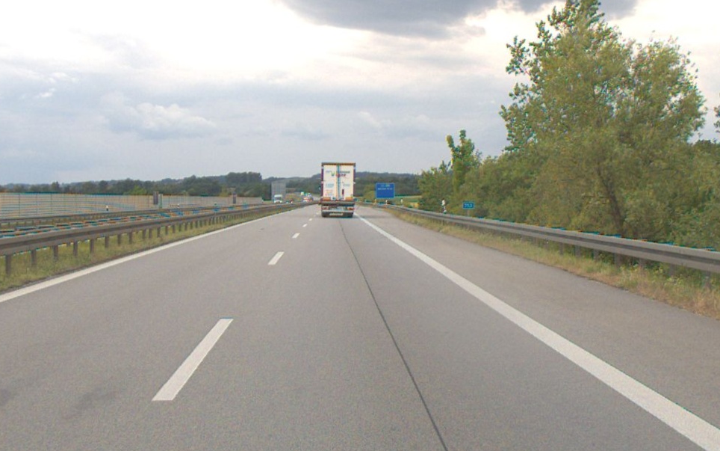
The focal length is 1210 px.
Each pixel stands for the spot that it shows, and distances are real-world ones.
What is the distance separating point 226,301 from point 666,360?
7674 millimetres

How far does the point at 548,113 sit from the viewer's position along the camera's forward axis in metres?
38.9

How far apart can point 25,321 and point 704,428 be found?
8.86 meters

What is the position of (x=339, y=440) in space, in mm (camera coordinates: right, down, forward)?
(-130, 1270, 7534)

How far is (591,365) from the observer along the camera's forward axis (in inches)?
434

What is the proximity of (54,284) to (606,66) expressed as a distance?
72.9 feet

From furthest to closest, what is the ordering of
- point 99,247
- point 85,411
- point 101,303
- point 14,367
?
point 99,247 → point 101,303 → point 14,367 → point 85,411

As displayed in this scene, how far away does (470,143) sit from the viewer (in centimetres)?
7502

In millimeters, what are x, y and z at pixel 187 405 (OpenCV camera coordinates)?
(-1241, 1233, 8707)

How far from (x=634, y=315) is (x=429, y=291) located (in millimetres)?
4551

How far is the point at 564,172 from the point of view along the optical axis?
3883 cm

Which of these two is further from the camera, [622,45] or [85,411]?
[622,45]

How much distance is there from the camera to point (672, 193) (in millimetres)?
37938

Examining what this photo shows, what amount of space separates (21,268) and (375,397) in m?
15.6

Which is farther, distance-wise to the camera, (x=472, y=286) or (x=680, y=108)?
(x=680, y=108)

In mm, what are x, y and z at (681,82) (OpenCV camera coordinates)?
(10047, -4247, 37673)

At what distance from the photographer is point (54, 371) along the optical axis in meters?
10.4

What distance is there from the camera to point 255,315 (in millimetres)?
15164

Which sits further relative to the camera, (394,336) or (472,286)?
(472,286)

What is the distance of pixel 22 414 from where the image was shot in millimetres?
8357

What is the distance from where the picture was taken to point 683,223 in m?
33.7

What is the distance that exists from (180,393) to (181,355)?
7.27 ft

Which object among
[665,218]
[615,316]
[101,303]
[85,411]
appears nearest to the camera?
[85,411]
